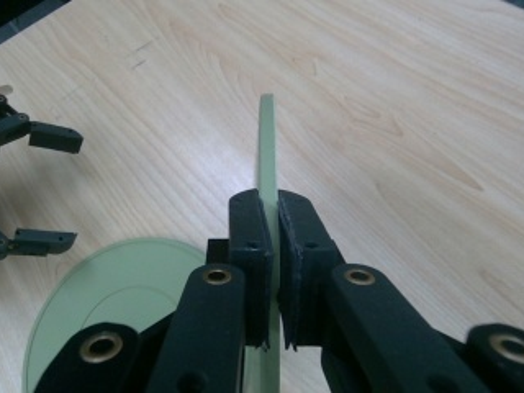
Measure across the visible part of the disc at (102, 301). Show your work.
Physical size ≈ 13.6 cm
Opposite edges: (30, 341), (196, 249)
Size in pixels = √((196 − 30)² + (341 − 249)²) = 190 px
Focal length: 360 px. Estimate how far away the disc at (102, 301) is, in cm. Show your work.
Distance from the camera = focal length × physical size / size in pixels = 360 × 13.6 / 190 = 25.8 cm
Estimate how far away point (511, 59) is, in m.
0.32
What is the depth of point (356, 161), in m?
0.29
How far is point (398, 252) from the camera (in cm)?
25.5
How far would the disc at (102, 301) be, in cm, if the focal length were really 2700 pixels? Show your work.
Distance from the camera = focal length × physical size / size in pixels = 2700 × 13.6 / 190 = 193.3 cm
